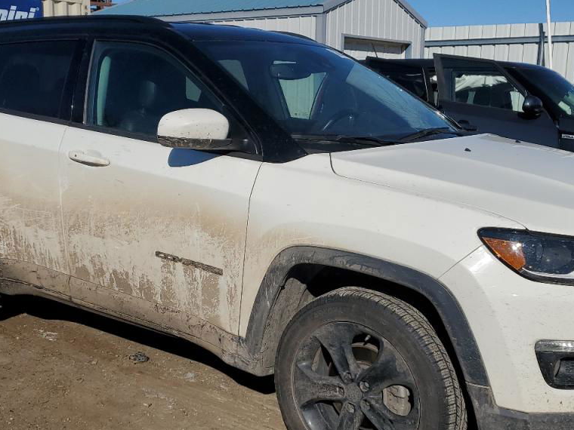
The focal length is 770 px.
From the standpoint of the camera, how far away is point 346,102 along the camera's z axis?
3.84m

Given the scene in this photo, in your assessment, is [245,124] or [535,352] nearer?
[535,352]

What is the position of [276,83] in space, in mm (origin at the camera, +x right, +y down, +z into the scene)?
(-50, -637, 3764)

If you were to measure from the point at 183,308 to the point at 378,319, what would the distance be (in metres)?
1.00

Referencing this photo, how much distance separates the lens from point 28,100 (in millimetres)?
4105

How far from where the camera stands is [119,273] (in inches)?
143

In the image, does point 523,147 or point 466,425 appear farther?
point 523,147

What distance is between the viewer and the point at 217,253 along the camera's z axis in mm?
3236

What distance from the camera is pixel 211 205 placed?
3.24m

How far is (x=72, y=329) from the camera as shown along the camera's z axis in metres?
4.87

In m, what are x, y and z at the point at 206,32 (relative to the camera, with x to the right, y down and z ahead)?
(-0.40, -0.90, 3.85)

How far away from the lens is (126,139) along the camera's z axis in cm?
360

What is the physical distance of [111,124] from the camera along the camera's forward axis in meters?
3.71

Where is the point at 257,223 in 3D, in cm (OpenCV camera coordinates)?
(-12, 4, 311)

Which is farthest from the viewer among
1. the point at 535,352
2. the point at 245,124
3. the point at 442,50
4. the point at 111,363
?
the point at 442,50

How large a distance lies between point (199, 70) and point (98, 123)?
62 cm

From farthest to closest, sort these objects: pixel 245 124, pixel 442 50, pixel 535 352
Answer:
pixel 442 50 → pixel 245 124 → pixel 535 352

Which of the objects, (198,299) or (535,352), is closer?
(535,352)

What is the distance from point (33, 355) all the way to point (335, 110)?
2.25 m

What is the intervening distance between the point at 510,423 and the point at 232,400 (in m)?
1.61

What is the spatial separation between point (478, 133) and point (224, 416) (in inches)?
77.9

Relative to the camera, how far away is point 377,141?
11.3ft

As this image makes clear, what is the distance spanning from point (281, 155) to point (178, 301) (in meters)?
0.83
